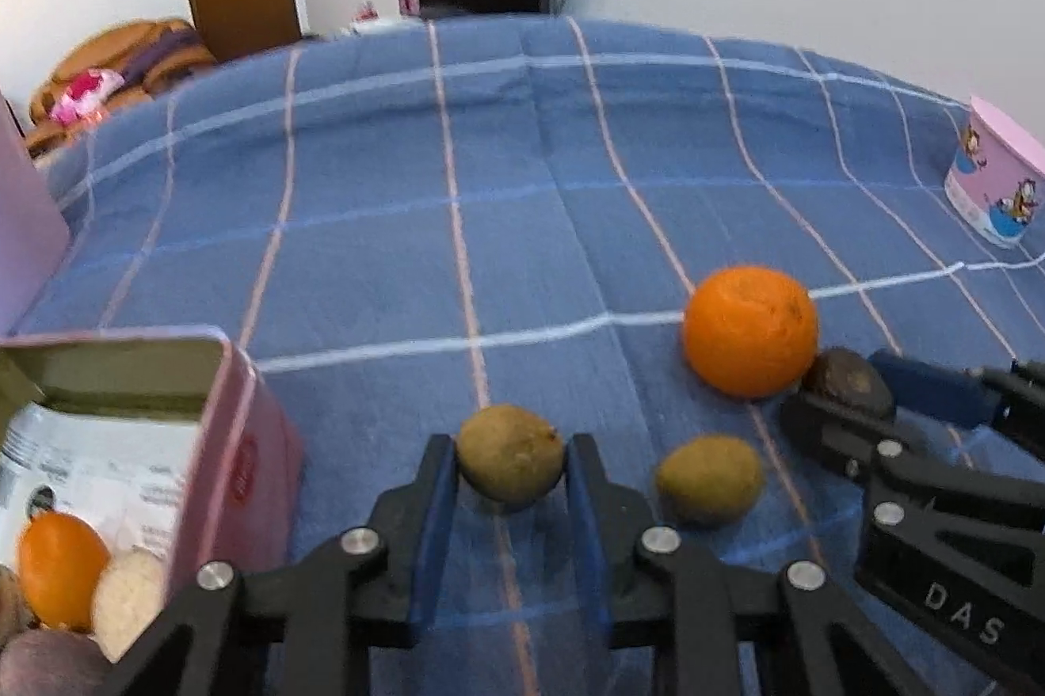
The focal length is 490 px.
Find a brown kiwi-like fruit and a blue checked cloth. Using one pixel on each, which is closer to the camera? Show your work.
Brown kiwi-like fruit: pixel (508, 448), depth ≈ 11.1 cm
Blue checked cloth: pixel (429, 222), depth ≈ 21.6 cm
Compare the depths: 11.1 < 21.6
Closer to the camera: brown kiwi-like fruit
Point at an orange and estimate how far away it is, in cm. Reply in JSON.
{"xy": [750, 323], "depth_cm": 13.2}
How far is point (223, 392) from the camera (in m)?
0.10
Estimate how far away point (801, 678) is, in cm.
4.5
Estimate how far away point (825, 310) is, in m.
0.18
